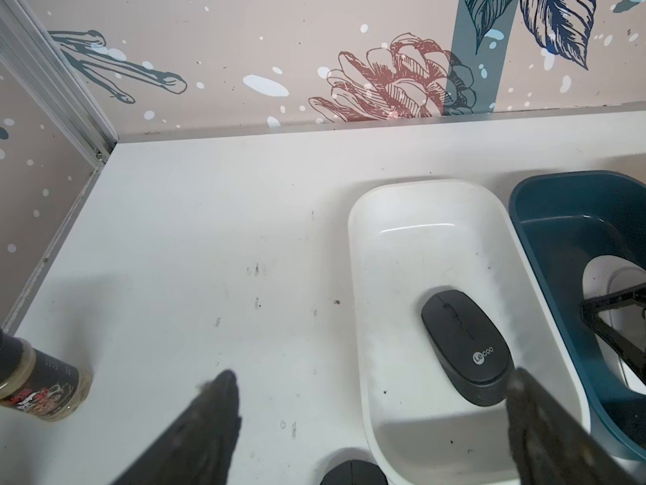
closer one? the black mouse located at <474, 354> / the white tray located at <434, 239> the black mouse
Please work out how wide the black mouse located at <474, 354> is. about 5.8 centimetres
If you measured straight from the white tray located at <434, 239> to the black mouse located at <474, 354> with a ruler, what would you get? about 13.3 centimetres
